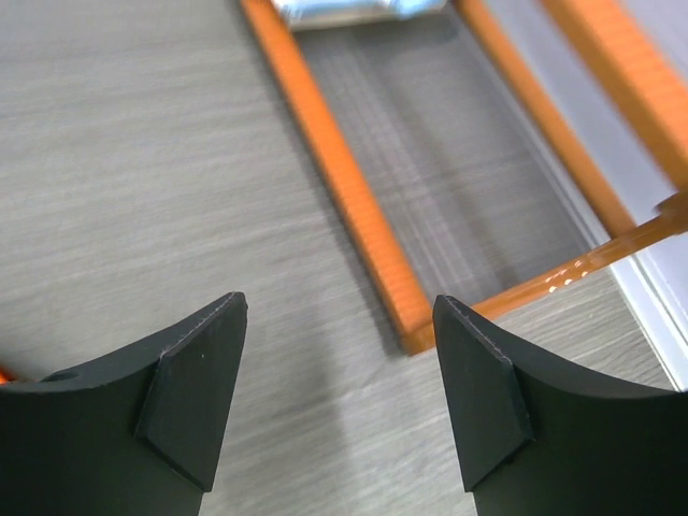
(1) Can you see whether pixel column 647, row 354 or pixel column 103, row 309 is farther from the camera?
Solution: Pixel column 647, row 354.
(2) Can you see whether pixel column 11, row 170 or pixel column 188, row 455 is farther from the camera?
Solution: Pixel column 11, row 170.
(3) Can you see whether pixel column 378, row 457 or pixel column 588, row 124 is farther from the camera?
Solution: Pixel column 588, row 124.
(4) Can you tell how far pixel column 329, row 467 is from the camera?
Solution: Roughly 20.8 cm.
